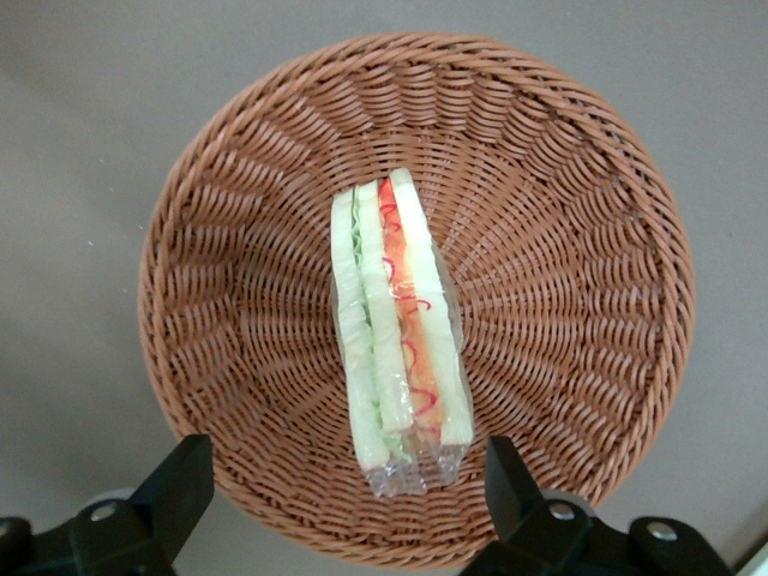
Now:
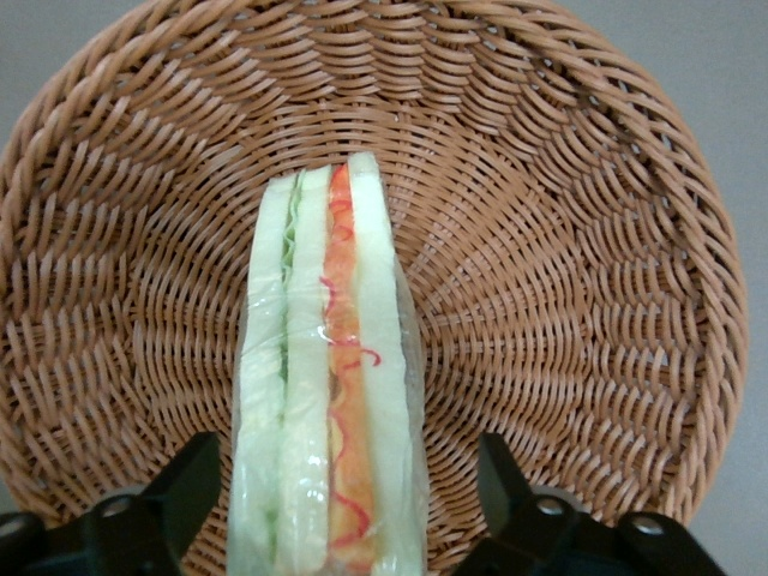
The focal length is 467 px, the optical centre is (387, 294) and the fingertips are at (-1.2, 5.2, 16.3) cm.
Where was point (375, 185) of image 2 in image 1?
[411, 191]
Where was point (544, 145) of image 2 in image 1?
[530, 147]
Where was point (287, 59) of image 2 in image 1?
[339, 109]
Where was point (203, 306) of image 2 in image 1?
[291, 294]
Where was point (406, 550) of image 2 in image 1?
[459, 412]
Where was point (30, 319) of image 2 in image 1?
[178, 313]
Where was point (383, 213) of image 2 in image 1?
[420, 210]
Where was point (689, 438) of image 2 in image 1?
[661, 349]
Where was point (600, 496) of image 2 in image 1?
[603, 405]
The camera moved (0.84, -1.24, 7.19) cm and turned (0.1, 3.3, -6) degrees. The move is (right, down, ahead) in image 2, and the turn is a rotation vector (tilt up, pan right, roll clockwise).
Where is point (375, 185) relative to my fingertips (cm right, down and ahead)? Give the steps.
Same point in image 1: (411, 191)
Lens distortion: small
Without the rotation = (411, 191) rotated by (-0.1, -3.3, 6) degrees = (395, 194)
Parallax in x = 395 - 375 = 20 px
Pixels from centre = 395 - 387 = 8 px
Depth = (focal length · move right - pixels from centre · move ahead) / parallax = (467 · 0.84 - 8 · 7.19) / 20 = (392.28 - 57.52) / 20 = 334.76 / 20 = 16.7 cm
Right of the camera = (x - centre x) · depth / focal length = (375 - 387) · 16.7 / 467 = -0.4 cm
Down from the camera = (y - centre y) · depth / focal length = (185 - 294) · 16.7 / 467 = -3.9 cm
From the fingertips = (right, down, depth) - fingertips = (-0.4, -3.9, 16.7) - (-1.2, 5.2, 16.3) = (0.8, -9.1, 0.4) cm
Would the fingertips close on that exact spot? no
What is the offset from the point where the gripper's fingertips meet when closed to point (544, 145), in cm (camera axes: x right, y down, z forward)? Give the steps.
Same point in image 1: (530, 147)
Lens distortion: small
Without the rotation = (530, 147) rotated by (-0.1, -3.3, 6) degrees = (515, 164)
Parallax in x = 515 - 544 = -29 px
Pixels from centre = 515 - 387 = 128 px
Depth = (focal length · move right - pixels from centre · move ahead) / parallax = (467 · 0.84 - 128 · 7.19) / (-29) = (392.28 - 920.32) / (-29) = -528.04 / (-29) = 18.2 cm
Right of the camera = (x - centre x) · depth / focal length = (544 - 387) · 18.2 / 467 = 6.1 cm
Down from the camera = (y - centre y) · depth / focal length = (145 - 294) · 18.2 / 467 = -5.8 cm
From the fingertips = (right, down, depth) - fingertips = (6.1, -5.8, 18.2) - (-1.2, 5.2, 16.3) = (7.3, -11.0, 1.9) cm
Would the fingertips close on that exact spot? no
